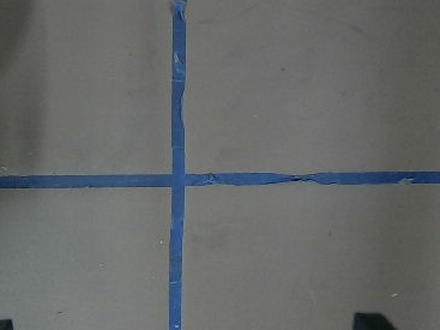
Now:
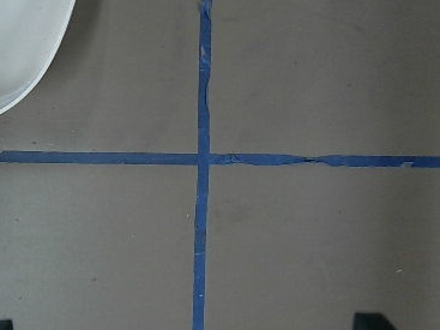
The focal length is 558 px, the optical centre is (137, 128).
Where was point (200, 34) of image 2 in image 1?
[173, 39]
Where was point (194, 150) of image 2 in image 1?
[168, 171]
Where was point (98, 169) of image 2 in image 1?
[60, 194]
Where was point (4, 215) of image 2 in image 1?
out of view
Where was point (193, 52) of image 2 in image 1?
[165, 60]
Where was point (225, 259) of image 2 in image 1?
[204, 287]
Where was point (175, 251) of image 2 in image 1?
[149, 280]
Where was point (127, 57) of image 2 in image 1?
[89, 66]
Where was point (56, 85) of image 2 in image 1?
[8, 101]
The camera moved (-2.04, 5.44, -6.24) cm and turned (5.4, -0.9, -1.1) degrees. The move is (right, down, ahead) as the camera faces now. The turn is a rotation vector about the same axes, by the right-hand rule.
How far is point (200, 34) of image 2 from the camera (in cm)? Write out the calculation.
Same point in image 1: (173, 39)
Lens distortion: small
With the camera's turn undone = (173, 39) rotated by (-5.4, 0.9, 1.1) degrees = (183, 93)
Shift in y = 93 - 34 = 59 px
Pixels from centre = 93 - 128 = -35 px
Depth = (focal length * move down - pixels from centre * move ahead) / shift = (558 * 5.44 - (-35) * (-6.24)) / 59 = (3035.52 - 218.4) / 59 = 2817.12 / 59 = 47.7 cm
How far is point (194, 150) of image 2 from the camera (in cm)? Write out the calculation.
Same point in image 1: (168, 171)
Lens distortion: small
With the camera's turn undone = (168, 171) rotated by (-5.4, 0.9, 1.1) degrees = (176, 225)
Shift in y = 225 - 150 = 75 px
Pixels from centre = 225 - 128 = 97 px
Depth = (focal length * move down - pixels from centre * move ahead) / shift = (558 * 5.44 - 97 * (-6.24)) / 75 = (3035.52 - (-605.28)) / 75 = 3640.8 / 75 = 48.5 cm
